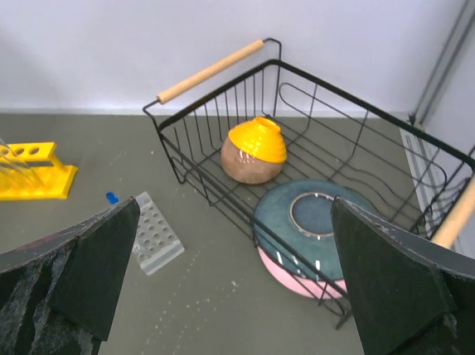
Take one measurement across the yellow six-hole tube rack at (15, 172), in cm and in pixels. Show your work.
Actual size ≈ 11.9 cm
Edges: (26, 143), (27, 200)
Size in the image = √((27 − 26)² + (200 − 143)²) = 57 px
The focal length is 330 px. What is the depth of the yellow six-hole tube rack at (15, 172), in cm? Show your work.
Depth = focal length × actual size / size in the image = 330 × 11.9 / 57 = 68.9 cm
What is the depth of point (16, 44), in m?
0.724
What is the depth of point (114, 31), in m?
0.677
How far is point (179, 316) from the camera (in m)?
0.510
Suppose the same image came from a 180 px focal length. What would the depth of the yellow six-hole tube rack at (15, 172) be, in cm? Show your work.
Depth = focal length × actual size / size in the image = 180 × 11.9 / 57 = 37.6 cm
